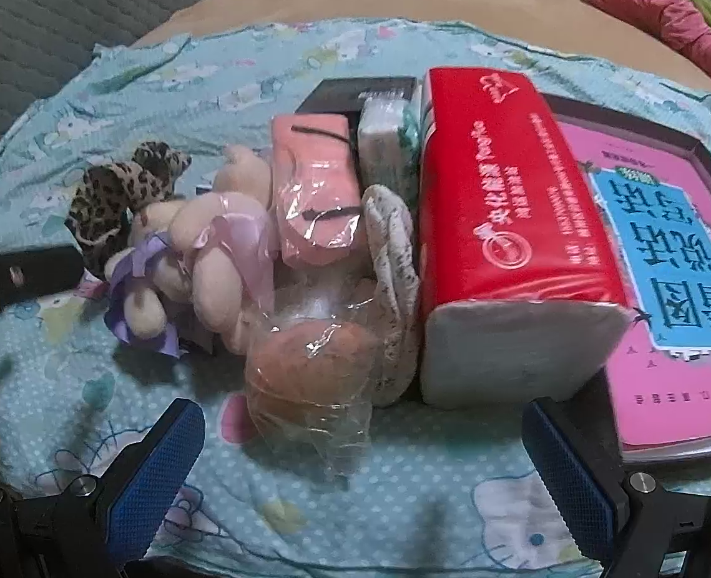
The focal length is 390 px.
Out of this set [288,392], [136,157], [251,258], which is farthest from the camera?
[136,157]

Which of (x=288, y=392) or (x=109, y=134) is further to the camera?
(x=109, y=134)

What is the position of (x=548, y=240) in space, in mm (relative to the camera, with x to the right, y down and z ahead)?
(65, -16, 118)

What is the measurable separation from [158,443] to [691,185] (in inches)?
17.09

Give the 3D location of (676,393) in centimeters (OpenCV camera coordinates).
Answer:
(17.6, 5.7, 15.1)

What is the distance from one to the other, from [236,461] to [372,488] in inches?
2.48

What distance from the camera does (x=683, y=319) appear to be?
177 mm

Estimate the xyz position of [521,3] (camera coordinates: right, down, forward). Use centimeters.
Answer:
(38.3, -67.2, 65.8)

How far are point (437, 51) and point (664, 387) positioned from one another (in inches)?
18.46

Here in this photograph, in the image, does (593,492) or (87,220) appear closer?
(593,492)

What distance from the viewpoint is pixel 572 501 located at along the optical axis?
7.2cm

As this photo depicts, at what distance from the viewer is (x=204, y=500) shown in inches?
6.00

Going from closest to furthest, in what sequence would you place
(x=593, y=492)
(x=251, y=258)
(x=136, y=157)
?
(x=593, y=492) → (x=251, y=258) → (x=136, y=157)

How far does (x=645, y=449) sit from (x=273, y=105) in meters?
0.413

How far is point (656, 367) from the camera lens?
16.2 centimetres

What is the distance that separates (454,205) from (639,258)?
0.171 m

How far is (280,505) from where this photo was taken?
0.151 metres

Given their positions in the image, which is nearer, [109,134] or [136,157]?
[136,157]

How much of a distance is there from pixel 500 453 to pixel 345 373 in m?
0.083

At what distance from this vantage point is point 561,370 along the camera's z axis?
0.462ft

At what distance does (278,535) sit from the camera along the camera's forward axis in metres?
0.146

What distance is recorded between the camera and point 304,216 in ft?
0.554

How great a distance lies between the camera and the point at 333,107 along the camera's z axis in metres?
0.227
